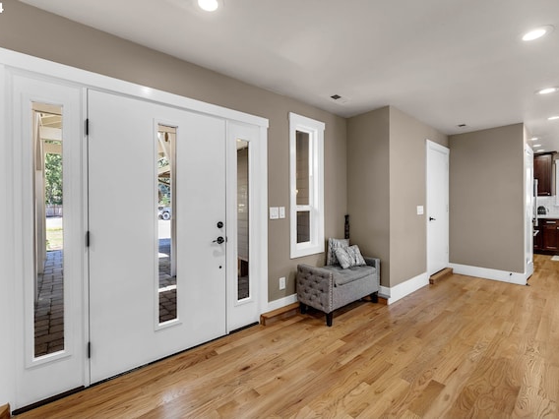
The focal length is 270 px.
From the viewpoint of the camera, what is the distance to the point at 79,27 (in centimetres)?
189

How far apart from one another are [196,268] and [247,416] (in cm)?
122

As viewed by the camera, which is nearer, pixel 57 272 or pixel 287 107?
pixel 57 272

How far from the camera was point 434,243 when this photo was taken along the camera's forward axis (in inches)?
187

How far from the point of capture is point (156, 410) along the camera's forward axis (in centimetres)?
173

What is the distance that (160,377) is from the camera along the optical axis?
2056mm

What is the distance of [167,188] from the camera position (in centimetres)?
232

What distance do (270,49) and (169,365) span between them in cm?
274

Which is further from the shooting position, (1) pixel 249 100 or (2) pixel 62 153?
(1) pixel 249 100

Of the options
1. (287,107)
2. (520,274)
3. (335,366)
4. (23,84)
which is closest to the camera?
(23,84)

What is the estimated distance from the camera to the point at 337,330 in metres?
2.86

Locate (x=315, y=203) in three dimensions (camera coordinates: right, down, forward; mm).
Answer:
(474, -86, 3633)

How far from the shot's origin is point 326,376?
2.10 m

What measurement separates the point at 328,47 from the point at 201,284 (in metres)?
2.34

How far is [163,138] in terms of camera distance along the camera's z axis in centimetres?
231

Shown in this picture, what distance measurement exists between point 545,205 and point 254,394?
888 centimetres

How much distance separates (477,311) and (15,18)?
198 inches

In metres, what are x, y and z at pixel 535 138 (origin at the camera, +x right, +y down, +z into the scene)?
(4.86, -1.36, 5.27)

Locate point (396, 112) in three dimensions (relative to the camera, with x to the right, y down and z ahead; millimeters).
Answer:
(1571, -1311, 3707)

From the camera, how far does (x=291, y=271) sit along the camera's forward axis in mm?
3313

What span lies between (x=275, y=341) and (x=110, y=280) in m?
1.54

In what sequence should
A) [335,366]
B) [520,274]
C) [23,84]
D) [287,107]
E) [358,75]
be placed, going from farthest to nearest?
[520,274] → [287,107] → [358,75] → [335,366] → [23,84]

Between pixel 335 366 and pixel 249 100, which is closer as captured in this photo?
pixel 335 366
